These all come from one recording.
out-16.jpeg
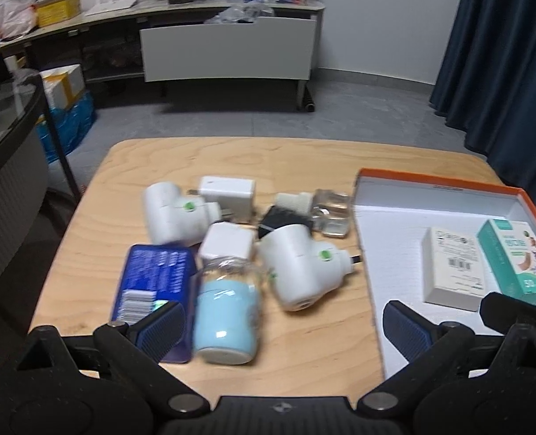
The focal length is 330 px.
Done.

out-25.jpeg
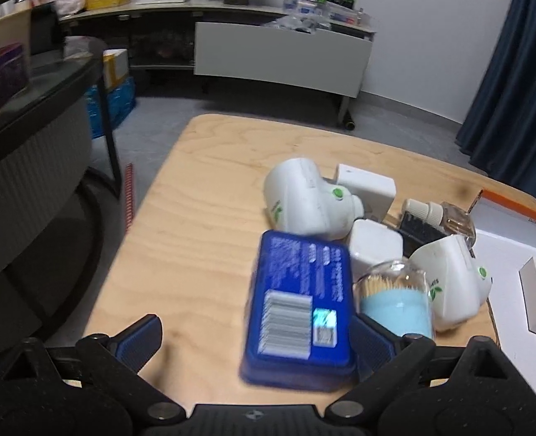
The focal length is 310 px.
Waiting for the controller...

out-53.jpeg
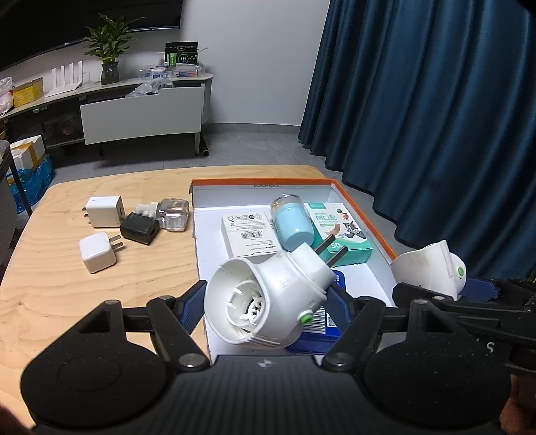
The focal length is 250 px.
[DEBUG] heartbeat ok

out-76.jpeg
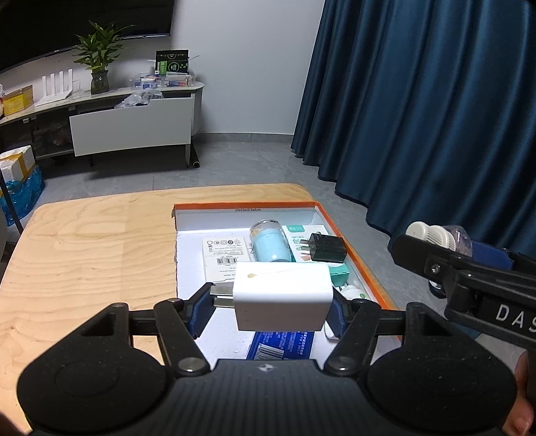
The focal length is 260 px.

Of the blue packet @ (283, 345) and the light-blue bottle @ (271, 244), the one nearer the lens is the blue packet.
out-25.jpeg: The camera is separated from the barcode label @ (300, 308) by 139 mm.
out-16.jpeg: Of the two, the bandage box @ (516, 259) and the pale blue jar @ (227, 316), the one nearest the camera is the pale blue jar.
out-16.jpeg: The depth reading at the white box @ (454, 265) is 232 mm.
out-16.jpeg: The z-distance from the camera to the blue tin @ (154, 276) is 212 mm.
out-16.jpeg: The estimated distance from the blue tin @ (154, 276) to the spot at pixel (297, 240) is 101 mm.
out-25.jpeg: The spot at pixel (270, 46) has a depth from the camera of 804 mm.
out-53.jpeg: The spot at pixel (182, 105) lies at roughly 842 mm from the camera.
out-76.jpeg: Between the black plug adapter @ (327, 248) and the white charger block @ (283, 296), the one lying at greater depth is the black plug adapter.
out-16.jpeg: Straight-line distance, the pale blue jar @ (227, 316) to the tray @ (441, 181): 231 mm.
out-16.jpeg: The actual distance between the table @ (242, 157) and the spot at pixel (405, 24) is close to 1194 mm.
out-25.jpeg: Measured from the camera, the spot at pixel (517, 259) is 225 mm away.
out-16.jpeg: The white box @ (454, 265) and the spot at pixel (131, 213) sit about 285 mm from each other.
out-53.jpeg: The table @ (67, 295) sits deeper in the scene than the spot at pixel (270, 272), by 60 mm.
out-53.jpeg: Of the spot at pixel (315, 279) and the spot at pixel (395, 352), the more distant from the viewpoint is the spot at pixel (315, 279).
